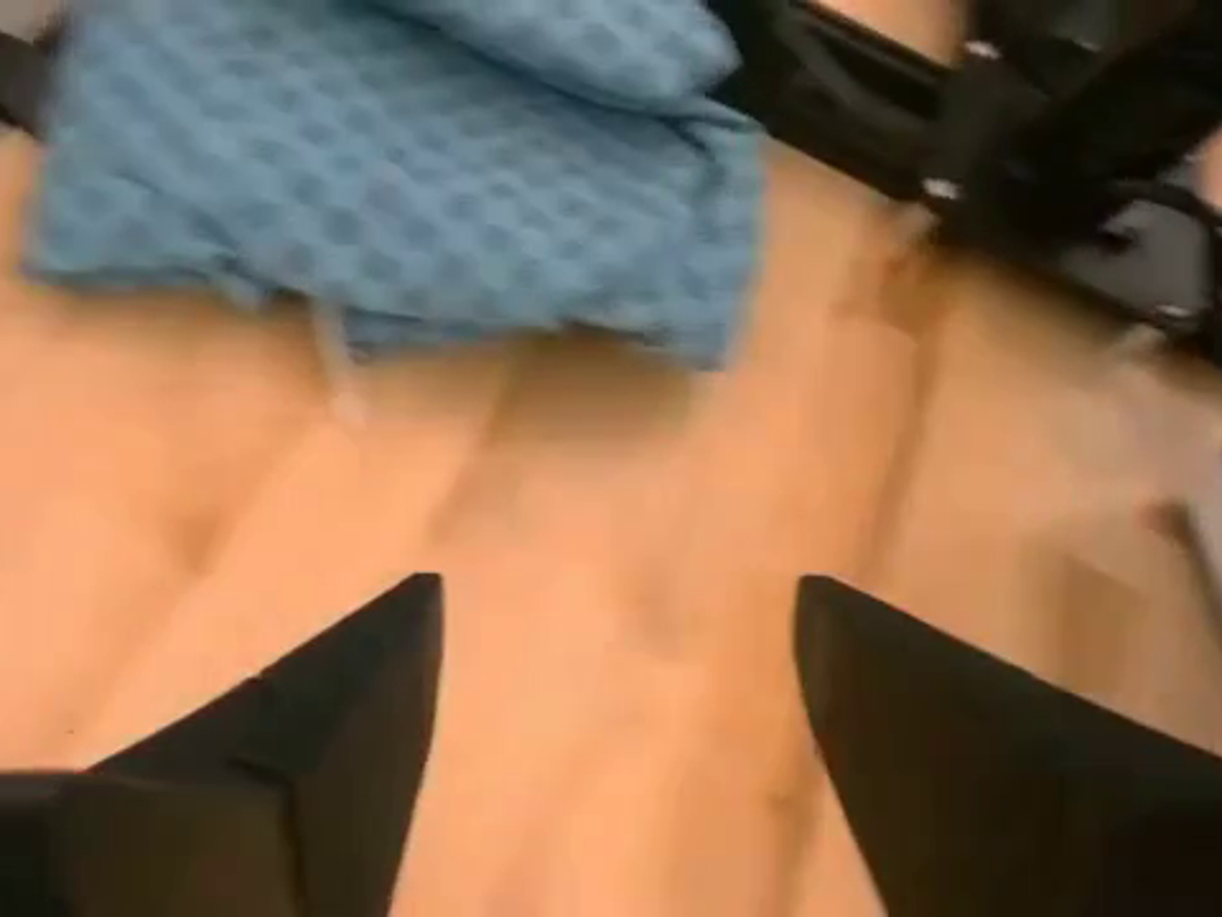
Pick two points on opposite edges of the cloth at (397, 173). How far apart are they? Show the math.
Real size: about 21.4 cm
Edges: (47, 163), (759, 185)
Size in the image = sqrt((759 - 47)^2 + (185 - 163)^2) = 712 px
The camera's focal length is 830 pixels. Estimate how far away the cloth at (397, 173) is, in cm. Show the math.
Depth = focal length * real size / size in the image = 830 * 21.4 / 712 = 24.9 cm
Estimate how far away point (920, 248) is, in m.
0.340
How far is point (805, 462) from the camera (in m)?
0.282
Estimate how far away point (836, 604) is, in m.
0.096
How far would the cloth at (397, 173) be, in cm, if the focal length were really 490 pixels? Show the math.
Depth = focal length * real size / size in the image = 490 * 21.4 / 712 = 14.7 cm
